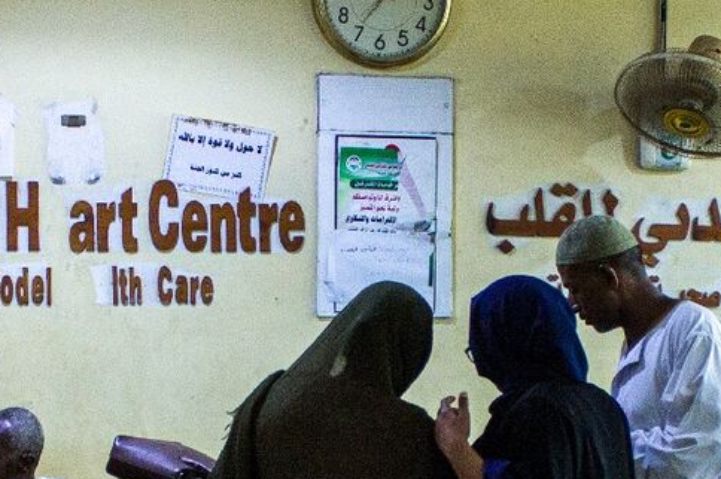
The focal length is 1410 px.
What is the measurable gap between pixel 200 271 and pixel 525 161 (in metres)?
1.27

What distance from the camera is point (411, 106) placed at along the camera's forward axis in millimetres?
5116

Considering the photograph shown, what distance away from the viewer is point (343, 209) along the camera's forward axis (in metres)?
5.03

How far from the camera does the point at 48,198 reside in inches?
190

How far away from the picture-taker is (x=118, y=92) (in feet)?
16.1

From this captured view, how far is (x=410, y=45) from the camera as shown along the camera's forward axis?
5.09 m

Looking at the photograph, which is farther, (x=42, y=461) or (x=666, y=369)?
(x=42, y=461)

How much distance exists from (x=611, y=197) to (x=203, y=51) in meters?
1.60

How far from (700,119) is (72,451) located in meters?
2.41

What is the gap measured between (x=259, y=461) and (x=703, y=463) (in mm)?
829

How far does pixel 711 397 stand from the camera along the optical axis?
270 centimetres

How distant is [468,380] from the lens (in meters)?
5.16

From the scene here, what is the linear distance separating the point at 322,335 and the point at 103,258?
7.30ft

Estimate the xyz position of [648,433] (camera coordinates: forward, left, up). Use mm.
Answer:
(2748, -553, -374)

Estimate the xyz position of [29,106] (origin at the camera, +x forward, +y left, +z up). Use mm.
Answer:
(4824, 1148, 464)

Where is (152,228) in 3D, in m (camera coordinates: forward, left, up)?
(4.89, 0.73, 0.04)

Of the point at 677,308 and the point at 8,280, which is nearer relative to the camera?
the point at 677,308

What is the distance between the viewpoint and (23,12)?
4.84 meters

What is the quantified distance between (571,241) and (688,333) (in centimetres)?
30

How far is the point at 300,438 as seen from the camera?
8.61ft

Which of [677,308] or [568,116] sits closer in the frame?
[677,308]
